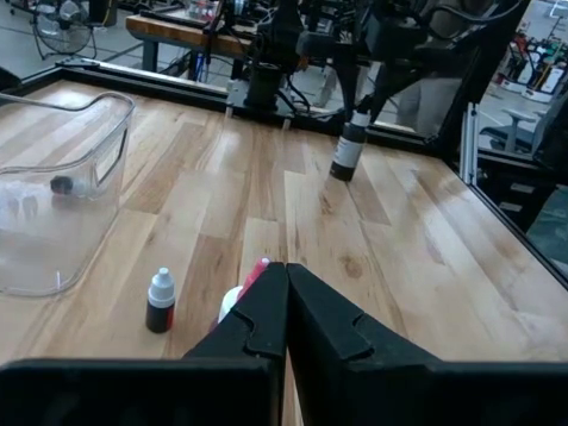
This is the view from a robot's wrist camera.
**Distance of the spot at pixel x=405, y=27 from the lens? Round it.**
The spot at pixel x=405, y=27 sits about 43cm away.

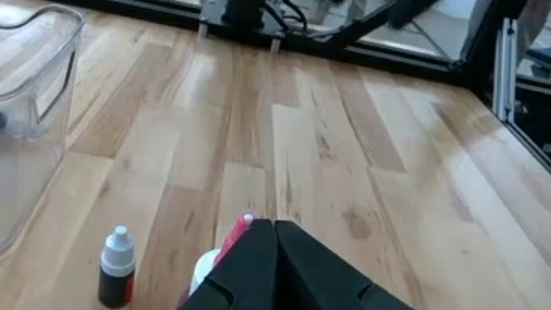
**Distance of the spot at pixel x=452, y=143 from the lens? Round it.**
The spot at pixel x=452, y=143 sits about 58cm away.

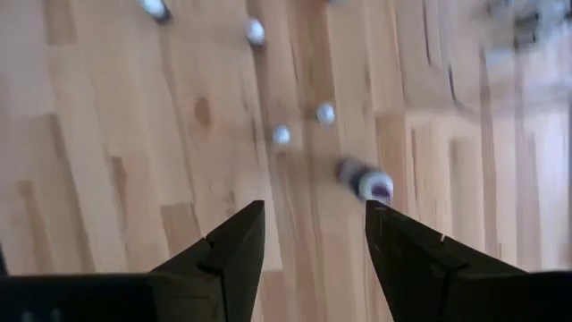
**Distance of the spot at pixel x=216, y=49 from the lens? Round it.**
The spot at pixel x=216, y=49 sits about 32cm away.

